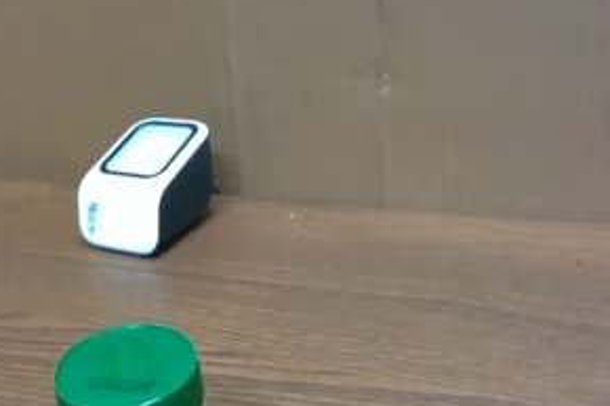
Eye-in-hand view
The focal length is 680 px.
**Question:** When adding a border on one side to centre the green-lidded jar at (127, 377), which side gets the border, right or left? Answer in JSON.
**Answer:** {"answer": "left"}

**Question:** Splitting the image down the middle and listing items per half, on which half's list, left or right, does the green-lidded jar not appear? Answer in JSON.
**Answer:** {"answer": "right"}

